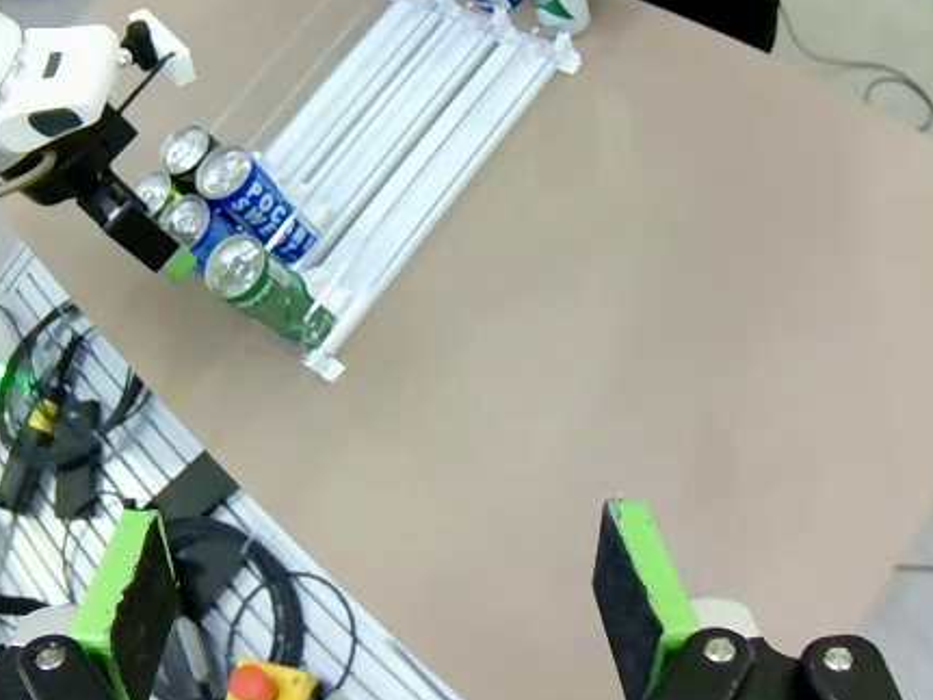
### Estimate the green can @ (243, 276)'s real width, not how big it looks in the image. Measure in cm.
4.7 cm

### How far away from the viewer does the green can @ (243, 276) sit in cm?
58.2 cm

